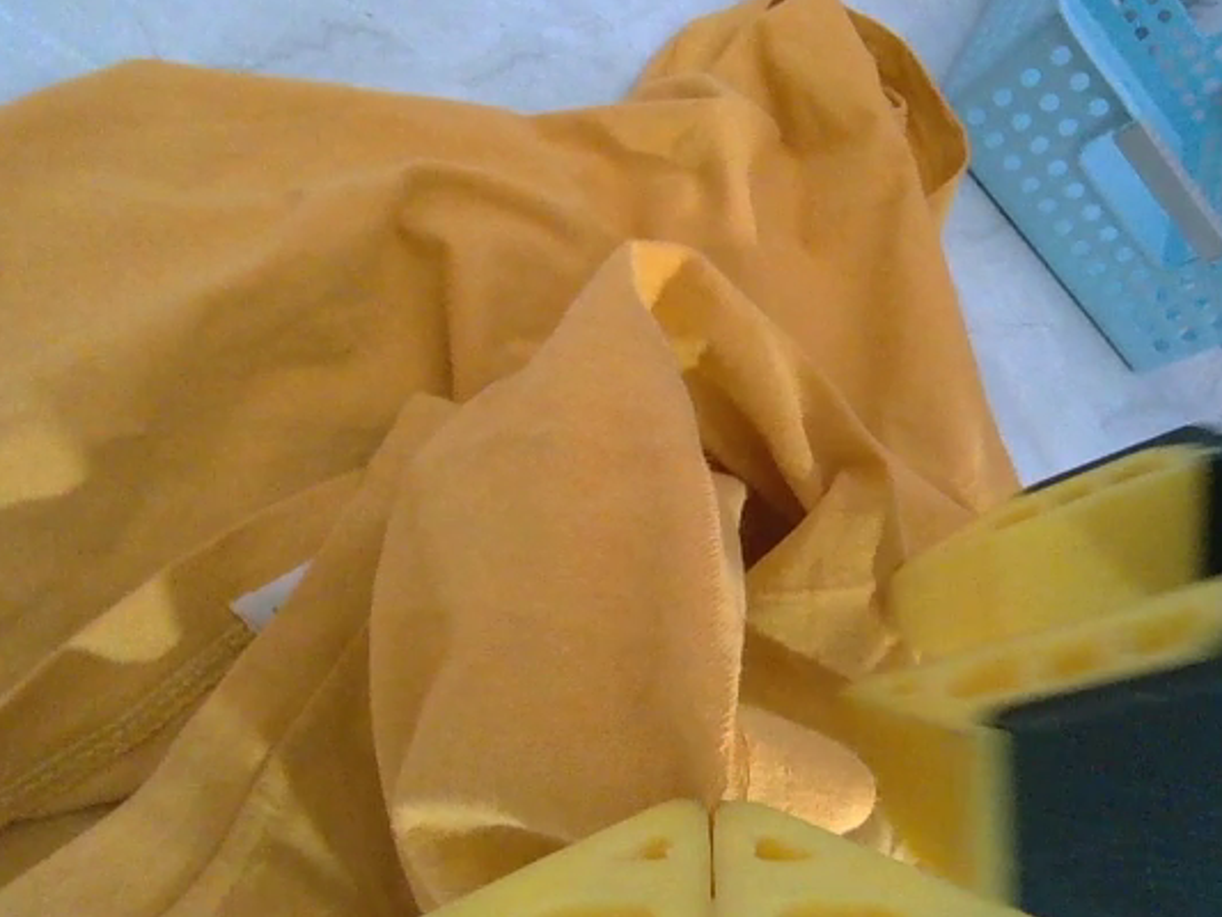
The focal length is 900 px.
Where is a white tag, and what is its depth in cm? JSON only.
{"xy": [264, 601], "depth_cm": 18.0}
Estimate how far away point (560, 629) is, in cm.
11.6
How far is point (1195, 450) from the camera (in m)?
0.146
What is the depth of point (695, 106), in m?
0.289
